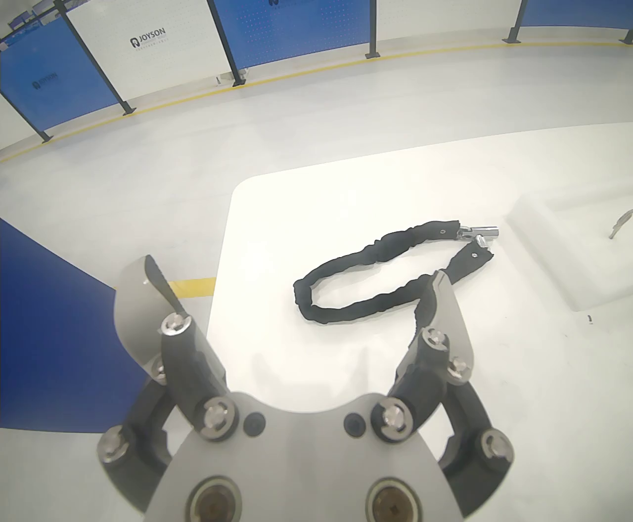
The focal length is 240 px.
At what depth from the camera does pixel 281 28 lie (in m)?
2.168

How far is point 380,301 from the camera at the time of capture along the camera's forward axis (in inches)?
11.75

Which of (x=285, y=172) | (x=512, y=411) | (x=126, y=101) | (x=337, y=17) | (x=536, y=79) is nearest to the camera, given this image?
(x=512, y=411)

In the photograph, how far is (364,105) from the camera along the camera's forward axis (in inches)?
73.02

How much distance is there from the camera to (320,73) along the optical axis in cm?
233.5

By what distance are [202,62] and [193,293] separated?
2625 millimetres

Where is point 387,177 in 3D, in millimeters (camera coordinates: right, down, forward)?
(151, -157, 441)

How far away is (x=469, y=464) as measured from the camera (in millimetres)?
66

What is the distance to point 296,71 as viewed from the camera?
2472 millimetres

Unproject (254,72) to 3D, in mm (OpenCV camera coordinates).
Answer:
(-586, -2095, 2544)

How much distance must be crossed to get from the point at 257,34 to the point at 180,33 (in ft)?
2.473

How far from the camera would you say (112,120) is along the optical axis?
2.703m

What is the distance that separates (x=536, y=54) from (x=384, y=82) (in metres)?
1.599

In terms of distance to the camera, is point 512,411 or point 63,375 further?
point 63,375

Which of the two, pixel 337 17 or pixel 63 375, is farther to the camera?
pixel 337 17

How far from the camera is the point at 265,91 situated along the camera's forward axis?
2324 millimetres

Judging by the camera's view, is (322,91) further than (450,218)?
Yes

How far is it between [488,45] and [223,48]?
271.0 cm

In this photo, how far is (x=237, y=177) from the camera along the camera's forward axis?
5.282 ft

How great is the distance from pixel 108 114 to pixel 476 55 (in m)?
4.164

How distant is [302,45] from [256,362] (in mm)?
3072

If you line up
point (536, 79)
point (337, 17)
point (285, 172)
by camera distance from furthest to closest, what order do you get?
1. point (337, 17)
2. point (536, 79)
3. point (285, 172)

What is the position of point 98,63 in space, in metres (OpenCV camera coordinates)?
(-2.239, -2.112, 2.272)
